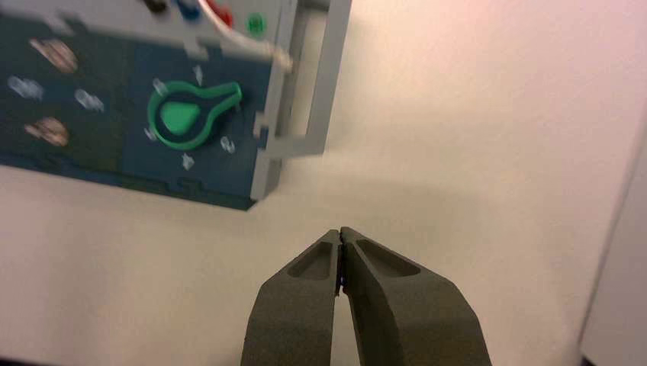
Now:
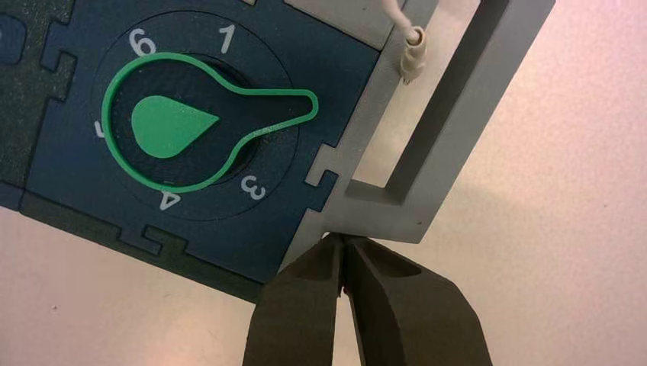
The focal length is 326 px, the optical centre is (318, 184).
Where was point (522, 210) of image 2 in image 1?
[425, 39]
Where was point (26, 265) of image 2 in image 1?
hidden
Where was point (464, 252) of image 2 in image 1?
[395, 82]
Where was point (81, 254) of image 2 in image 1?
hidden
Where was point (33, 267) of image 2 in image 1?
hidden
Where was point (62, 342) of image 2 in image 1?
[136, 228]
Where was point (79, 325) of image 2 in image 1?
[145, 211]
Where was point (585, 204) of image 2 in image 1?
[469, 23]
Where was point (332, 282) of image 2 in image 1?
on the gripper
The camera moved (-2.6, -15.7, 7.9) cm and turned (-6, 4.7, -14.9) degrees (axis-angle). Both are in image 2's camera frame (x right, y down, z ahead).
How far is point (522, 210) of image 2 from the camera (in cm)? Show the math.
Match in image 1: (425, 39)
Lens distortion: small
Without the rotation = (425, 39) rotated by (6, -4.7, 14.9) degrees = (439, 32)
Disparity in y = 32 - 210 = -178 px
Pixels from centre = 32 - 184 = -152 px
Depth = (focal length · move down - pixels from centre · move ahead) / disparity = (326 · (-15.7) - (-152) · 7.9) / (-178) = (-5118.2 - (-1200.8)) / (-178) = -3917.4 / (-178) = 22.0 cm
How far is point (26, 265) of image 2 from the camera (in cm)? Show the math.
Match in image 1: hidden, so can't triangulate
Depth by eye ≈ 22.1 cm
